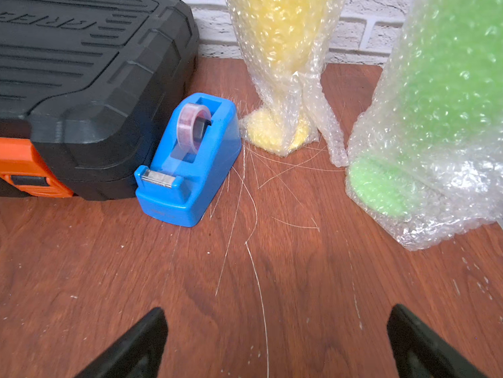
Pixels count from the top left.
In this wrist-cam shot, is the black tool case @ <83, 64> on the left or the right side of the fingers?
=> left
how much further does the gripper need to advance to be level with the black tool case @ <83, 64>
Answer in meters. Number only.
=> 0.148
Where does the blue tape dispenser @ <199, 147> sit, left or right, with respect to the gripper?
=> left
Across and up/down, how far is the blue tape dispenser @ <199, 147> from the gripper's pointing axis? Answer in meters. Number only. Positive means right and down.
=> (-0.069, -0.033)
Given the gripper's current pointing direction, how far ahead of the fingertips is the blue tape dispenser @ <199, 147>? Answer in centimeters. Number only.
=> 12.5
